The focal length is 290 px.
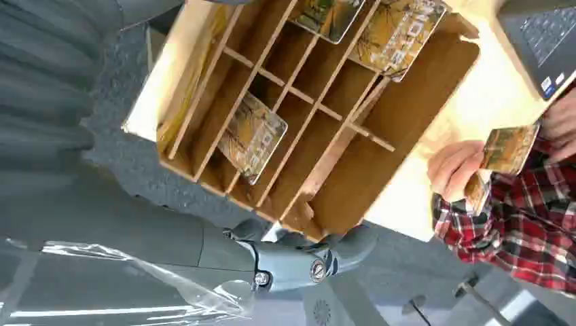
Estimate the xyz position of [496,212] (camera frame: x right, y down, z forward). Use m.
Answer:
(0.425, 0.098, 0.595)

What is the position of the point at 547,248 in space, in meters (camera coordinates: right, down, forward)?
(0.452, 0.146, 0.507)

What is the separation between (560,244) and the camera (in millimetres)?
500

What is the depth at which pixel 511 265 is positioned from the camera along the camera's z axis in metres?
0.542

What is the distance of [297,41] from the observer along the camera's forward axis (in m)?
0.223

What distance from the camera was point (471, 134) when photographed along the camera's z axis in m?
0.486

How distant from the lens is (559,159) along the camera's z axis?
1.821 feet

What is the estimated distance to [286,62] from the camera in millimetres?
227

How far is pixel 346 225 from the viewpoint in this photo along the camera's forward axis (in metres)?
0.268

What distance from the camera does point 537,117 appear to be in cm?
53.6

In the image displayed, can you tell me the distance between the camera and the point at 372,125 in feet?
0.906

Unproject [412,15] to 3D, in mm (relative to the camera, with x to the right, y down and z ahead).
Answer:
(84, -102, 198)
